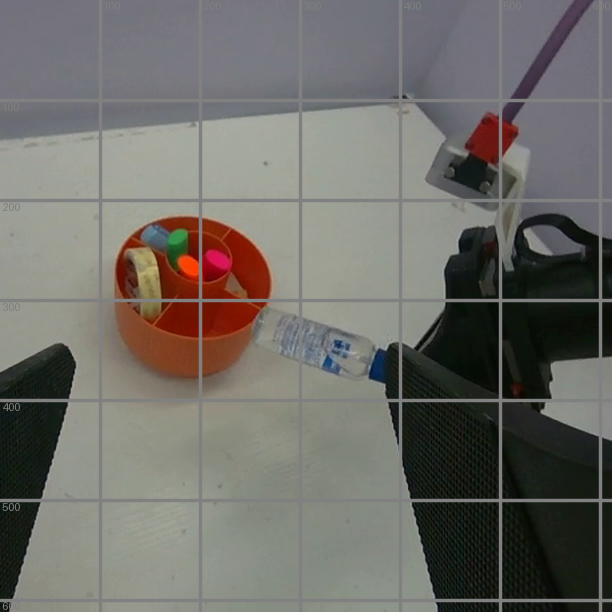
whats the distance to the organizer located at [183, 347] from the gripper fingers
31.8 centimeters
